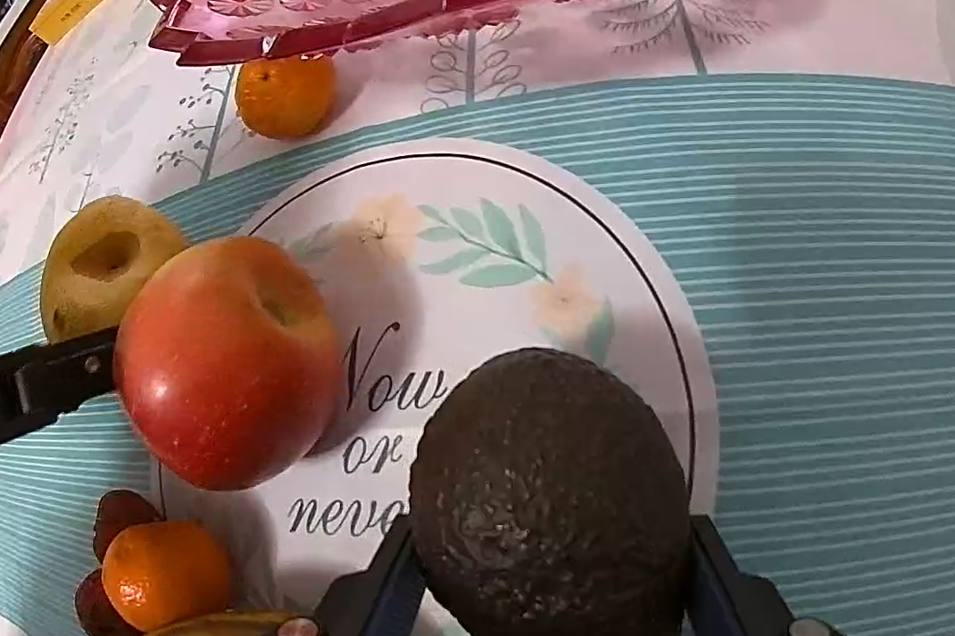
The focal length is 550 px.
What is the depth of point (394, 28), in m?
0.099
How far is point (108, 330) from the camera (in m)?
0.121
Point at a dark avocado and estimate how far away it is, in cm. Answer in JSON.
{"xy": [547, 479], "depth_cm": 8.9}
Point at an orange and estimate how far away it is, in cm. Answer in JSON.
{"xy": [284, 96], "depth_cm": 15.9}
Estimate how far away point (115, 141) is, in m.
0.226
